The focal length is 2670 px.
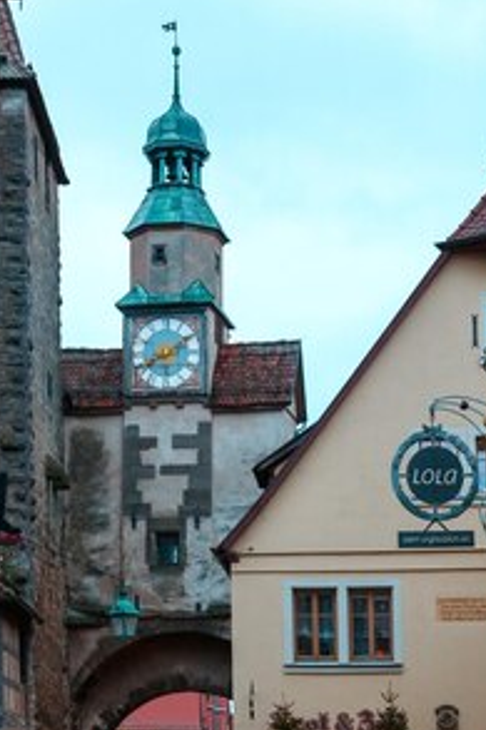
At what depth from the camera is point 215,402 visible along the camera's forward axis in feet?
205

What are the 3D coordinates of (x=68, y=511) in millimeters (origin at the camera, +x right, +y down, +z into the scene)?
(-4004, 3371, 61195)

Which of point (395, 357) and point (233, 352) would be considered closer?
point (395, 357)

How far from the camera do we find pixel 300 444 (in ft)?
148

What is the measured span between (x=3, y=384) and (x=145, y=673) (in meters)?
11.0

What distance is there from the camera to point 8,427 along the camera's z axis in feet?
171

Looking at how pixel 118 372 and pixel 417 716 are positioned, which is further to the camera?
pixel 118 372

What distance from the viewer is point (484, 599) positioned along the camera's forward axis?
145ft

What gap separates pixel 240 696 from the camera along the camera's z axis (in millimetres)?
43869

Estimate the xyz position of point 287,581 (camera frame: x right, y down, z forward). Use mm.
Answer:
(745, 3590, 44170)

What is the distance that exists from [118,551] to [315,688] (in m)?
17.6

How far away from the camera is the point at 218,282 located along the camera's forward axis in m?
68.2

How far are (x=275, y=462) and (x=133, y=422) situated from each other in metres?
12.8

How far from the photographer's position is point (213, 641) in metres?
61.1

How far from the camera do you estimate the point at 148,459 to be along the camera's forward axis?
202 ft

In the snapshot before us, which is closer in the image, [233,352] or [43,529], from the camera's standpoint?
[43,529]

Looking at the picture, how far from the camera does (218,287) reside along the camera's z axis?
2683 inches

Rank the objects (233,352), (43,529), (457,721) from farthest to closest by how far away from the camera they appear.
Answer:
(233,352) > (43,529) > (457,721)

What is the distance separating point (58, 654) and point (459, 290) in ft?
56.5

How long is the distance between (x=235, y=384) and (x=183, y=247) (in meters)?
6.43

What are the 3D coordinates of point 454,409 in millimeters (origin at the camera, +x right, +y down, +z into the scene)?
(3405, 722, 43020)

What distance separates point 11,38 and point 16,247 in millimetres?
4268

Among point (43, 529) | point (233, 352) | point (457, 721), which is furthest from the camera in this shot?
point (233, 352)
